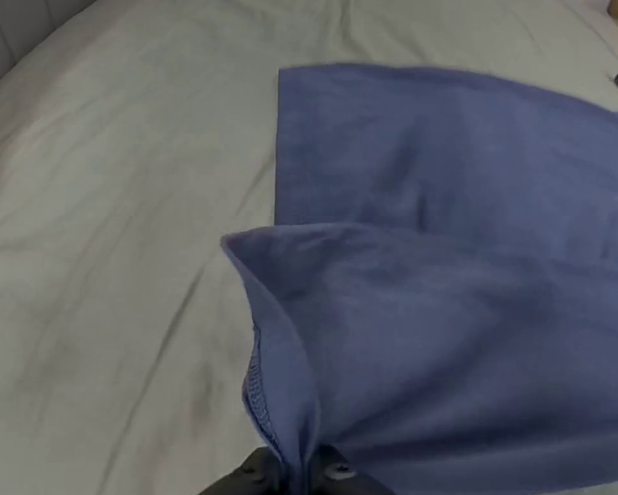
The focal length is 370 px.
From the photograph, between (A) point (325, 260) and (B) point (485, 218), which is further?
(B) point (485, 218)

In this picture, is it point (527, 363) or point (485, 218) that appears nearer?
point (527, 363)

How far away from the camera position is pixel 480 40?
15.75 inches

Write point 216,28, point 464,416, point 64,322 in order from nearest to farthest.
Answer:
point 464,416
point 64,322
point 216,28

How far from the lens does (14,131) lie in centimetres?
31.8

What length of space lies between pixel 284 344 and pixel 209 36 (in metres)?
0.410

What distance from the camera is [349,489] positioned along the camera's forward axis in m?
0.072

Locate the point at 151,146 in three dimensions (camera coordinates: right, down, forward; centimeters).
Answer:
(-12.2, -8.3, 26.8)

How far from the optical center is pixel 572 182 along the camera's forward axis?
24.0 centimetres

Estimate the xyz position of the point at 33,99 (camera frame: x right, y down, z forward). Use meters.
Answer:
(-0.345, -0.204, 0.359)

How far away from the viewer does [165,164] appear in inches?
9.97

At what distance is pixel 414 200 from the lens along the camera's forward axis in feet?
0.717

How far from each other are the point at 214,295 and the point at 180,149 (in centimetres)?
13.4

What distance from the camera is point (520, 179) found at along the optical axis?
9.28 inches

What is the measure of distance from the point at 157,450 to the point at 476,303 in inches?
6.61

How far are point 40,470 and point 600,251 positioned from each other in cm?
36.1

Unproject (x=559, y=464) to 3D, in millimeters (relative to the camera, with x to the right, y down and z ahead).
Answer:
(120, 95, 124)

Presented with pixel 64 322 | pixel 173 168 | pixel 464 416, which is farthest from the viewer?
pixel 173 168

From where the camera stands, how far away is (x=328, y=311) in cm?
16.0

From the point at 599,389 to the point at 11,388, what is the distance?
32.4 centimetres

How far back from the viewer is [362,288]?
16.8cm

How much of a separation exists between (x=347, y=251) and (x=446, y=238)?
0.190ft

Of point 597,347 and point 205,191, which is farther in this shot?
point 205,191
